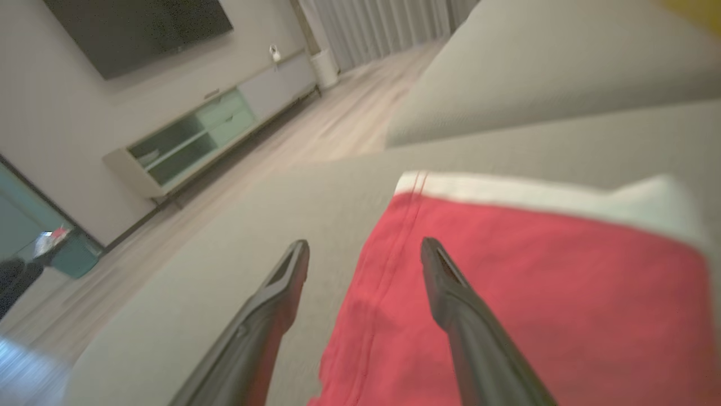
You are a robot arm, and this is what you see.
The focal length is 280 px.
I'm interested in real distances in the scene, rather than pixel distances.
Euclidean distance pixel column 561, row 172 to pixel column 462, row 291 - 20.6 cm
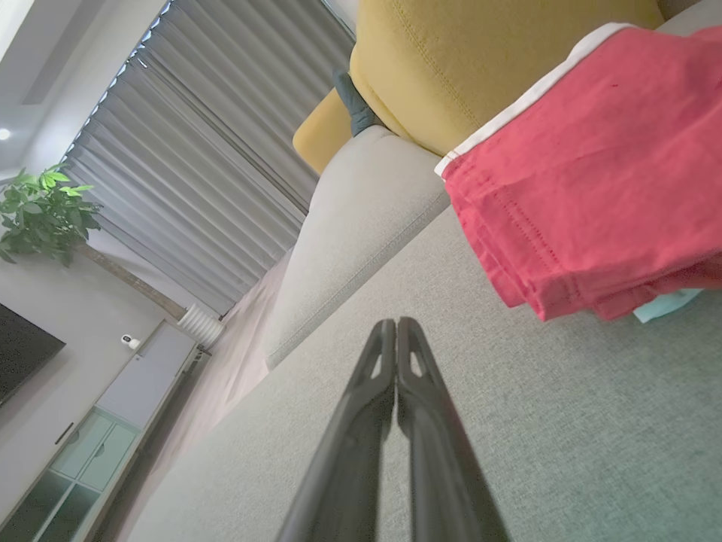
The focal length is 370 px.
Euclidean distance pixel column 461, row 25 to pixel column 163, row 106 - 381.7 cm
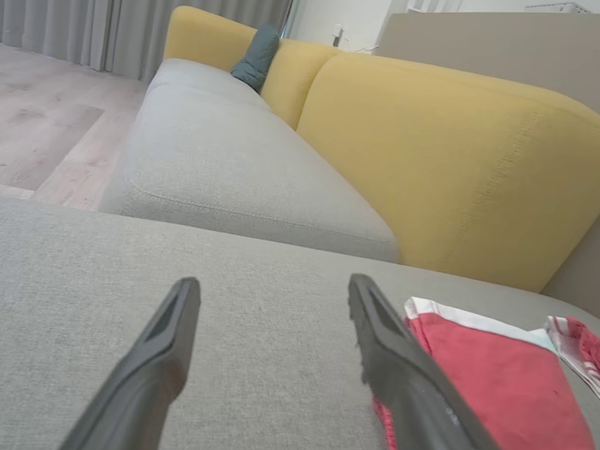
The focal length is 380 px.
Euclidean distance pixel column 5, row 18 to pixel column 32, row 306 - 381.4 cm
